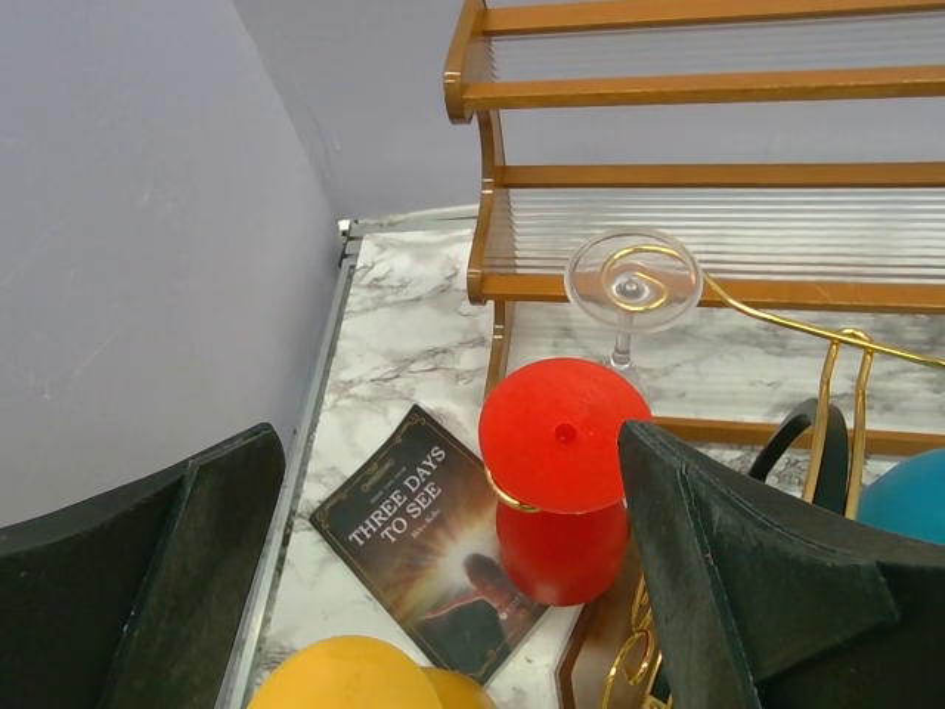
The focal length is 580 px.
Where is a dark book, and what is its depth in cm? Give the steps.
Position in the image: (411, 520)
Opposite edges: (369, 461), (522, 639)
Apparent size = sqrt((522 - 369)**2 + (639 - 461)**2) = 235 px
Real size ~ 20.5 cm
Distance from the camera = focal length * real size / apparent size = 580 * 20.5 / 235 = 50.6 cm
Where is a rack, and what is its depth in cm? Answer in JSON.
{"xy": [762, 206], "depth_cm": 46.7}
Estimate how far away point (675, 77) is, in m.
0.330
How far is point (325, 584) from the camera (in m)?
0.494
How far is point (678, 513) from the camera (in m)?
0.109
